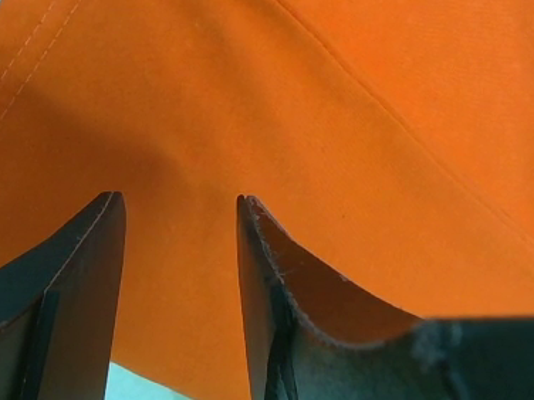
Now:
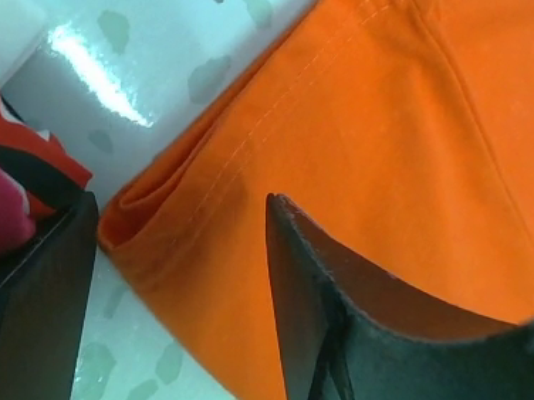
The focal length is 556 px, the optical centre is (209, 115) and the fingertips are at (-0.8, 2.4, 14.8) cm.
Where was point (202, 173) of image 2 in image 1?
out of view
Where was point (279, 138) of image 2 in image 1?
[48, 75]
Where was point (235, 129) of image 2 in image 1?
out of view
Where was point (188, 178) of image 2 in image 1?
out of view
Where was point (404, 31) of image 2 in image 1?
out of view
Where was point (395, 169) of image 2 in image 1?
[215, 85]
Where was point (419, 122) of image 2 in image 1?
[228, 30]
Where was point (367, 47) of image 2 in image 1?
out of view
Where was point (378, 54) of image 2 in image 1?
out of view
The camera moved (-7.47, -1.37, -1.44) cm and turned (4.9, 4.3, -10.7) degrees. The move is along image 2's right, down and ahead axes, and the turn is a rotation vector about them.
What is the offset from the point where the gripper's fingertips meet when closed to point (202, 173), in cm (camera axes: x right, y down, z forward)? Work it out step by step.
Match in image 1: out of view, so can't triangulate
Depth ≈ 15.6 cm
Right of the camera = (x - centre x) · depth / focal length = (202 - 209) · 15.6 / 556 = -0.2 cm
Down from the camera = (y - centre y) · depth / focal length = (173 - 115) · 15.6 / 556 = 1.6 cm
From the fingertips = (right, down, depth) - fingertips = (-0.2, 1.6, 15.6) - (-0.8, 2.4, 14.8) = (0.6, -0.8, 0.8) cm
Between the fingers? maybe
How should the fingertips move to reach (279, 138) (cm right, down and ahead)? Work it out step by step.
Match in image 1: (48, 75)
Lens distortion: small
With the camera's turn undone = (48, 75) rotated by (-4.9, -4.3, 10.7) degrees = (9, 88)
Disparity in x = 9 - 279 = -270 px
Pixels from centre = 9 - 209 = -200 px
Depth = (focal length · move right - pixels from centre · move ahead) / disparity = (556 · (-7.47) - (-200) · (-1.44)) / (-270) = (-4153.32 - 288) / (-270) = -4441.32 / (-270) = 16.4 cm
Right of the camera = (x - centre x) · depth / focal length = (279 - 209) · 16.4 / 556 = 2.1 cm
Down from the camera = (y - centre y) · depth / focal length = (138 - 115) · 16.4 / 556 = 0.7 cm
From the fingertips = (right, down, depth) - fingertips = (2.1, 0.7, 16.4) - (-0.8, 2.4, 14.8) = (2.9, -1.7, 1.6) cm
Between the fingers? no
